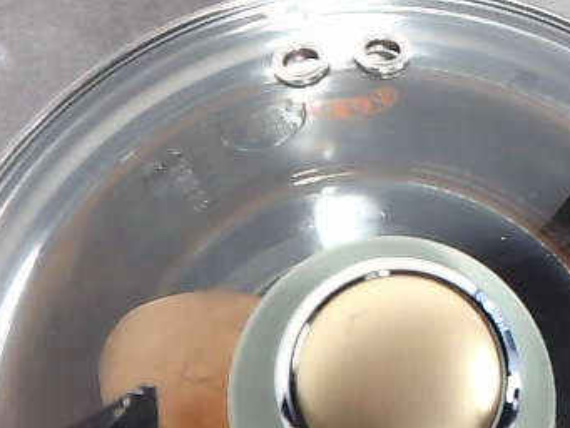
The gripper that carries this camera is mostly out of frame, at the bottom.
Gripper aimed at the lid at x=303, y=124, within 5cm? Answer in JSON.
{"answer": true}
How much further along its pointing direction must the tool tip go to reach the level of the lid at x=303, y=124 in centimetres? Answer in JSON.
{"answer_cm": 12.1}
